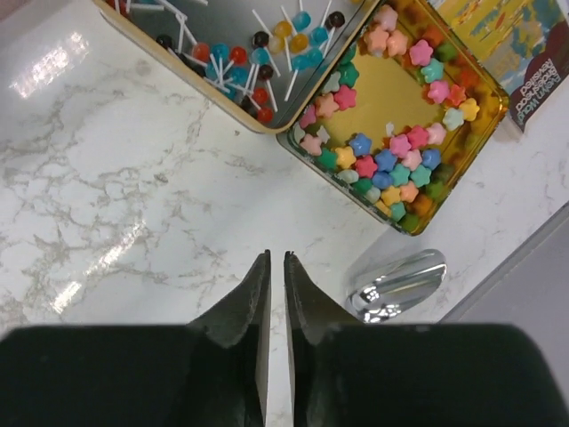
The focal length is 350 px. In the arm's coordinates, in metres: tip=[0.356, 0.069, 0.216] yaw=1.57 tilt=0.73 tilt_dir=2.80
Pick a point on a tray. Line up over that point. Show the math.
Tray: at (388, 82)
Going straight down, the gripper lands at: (220, 198)
Gap right in the image ~ 0.171 m
Gap up in the image ~ 0.113 m
Image right, in the arm's axes = (cos(yaw), sin(yaw)) = (cos(1.57), sin(1.57)) = (0.001, 1.000)
Image up, in the arm's axes = (-sin(yaw), cos(yaw)) = (-1.000, 0.001)
Move = gap right * image right + gap up * image up = 0.171 * (0.001, 1.000) + 0.113 * (-1.000, 0.001) = (-0.113, 0.171) m
Target = tip + move = (0.356, 0.069) + (-0.113, 0.171) = (0.243, 0.240) m
Distance to move = sqrt((-0.113)**2 + 0.171**2) = 0.205 m
Lined up already (within 0.02 m)? 0.205 >= 0.02, so no
